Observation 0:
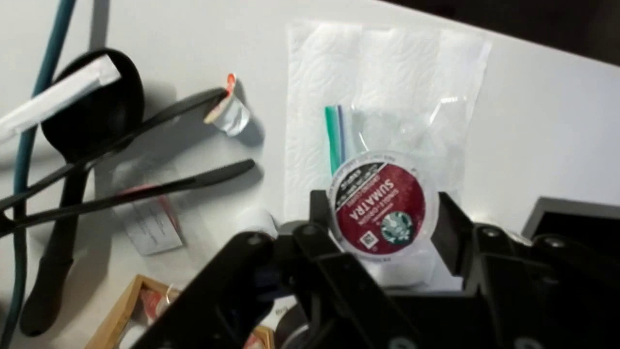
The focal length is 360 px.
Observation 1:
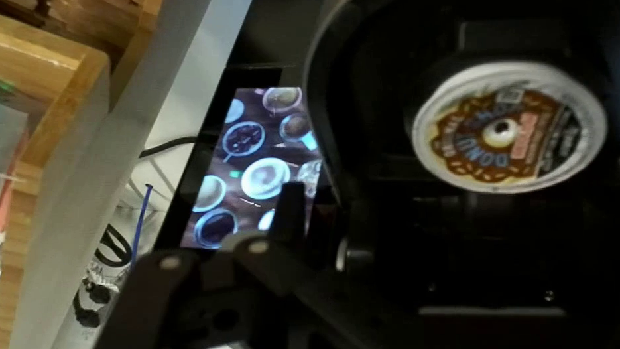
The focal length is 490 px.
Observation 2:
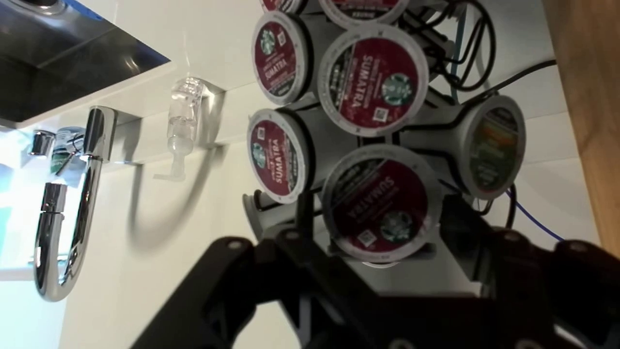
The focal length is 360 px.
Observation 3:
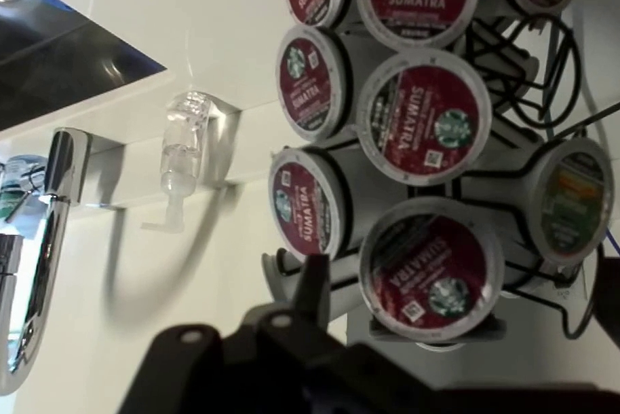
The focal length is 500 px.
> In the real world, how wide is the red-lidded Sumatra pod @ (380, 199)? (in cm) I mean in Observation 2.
I'd say 4.9 cm.
